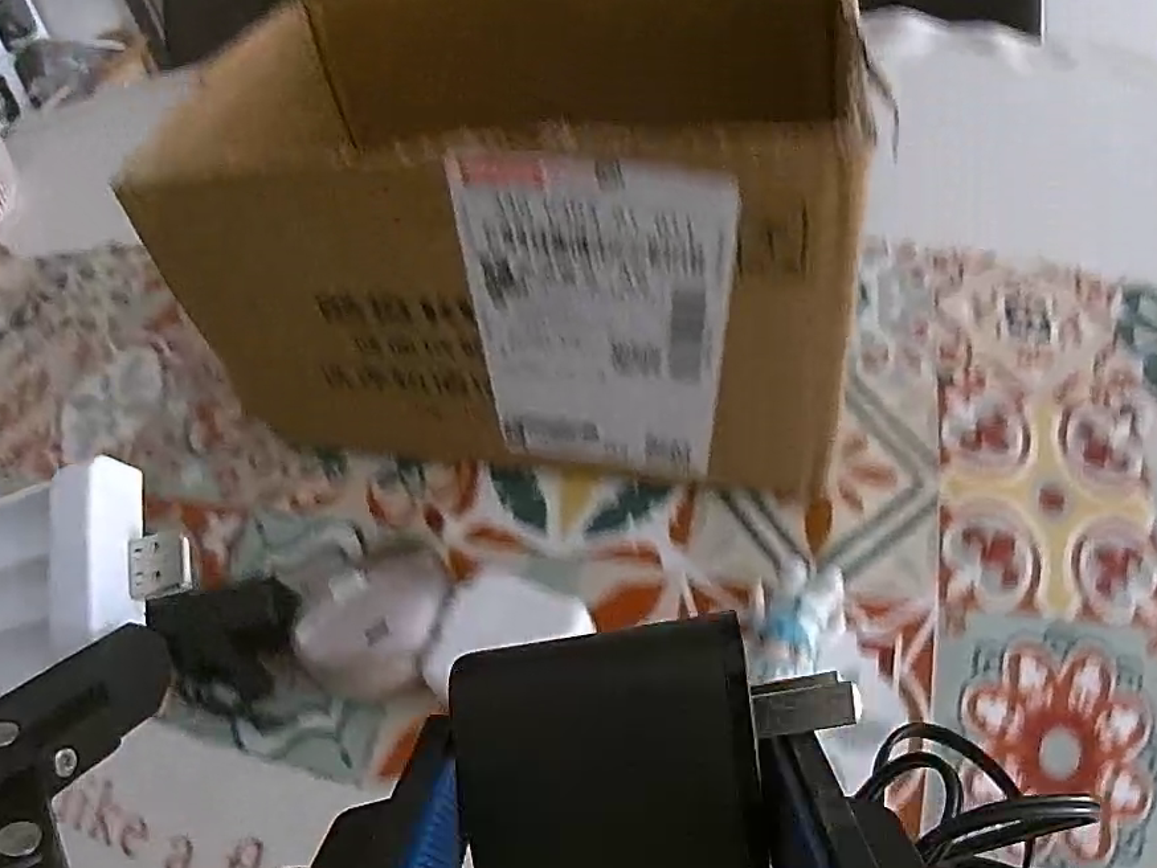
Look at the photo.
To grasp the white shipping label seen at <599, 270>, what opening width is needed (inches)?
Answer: 3.0 in, roughly.
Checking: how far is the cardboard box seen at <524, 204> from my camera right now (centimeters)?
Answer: 20.6 cm from the camera.
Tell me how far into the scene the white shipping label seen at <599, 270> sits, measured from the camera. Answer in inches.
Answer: Estimated at 8.8 in.
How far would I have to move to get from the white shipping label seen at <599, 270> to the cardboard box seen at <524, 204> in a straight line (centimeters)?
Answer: Around 2.9 cm.
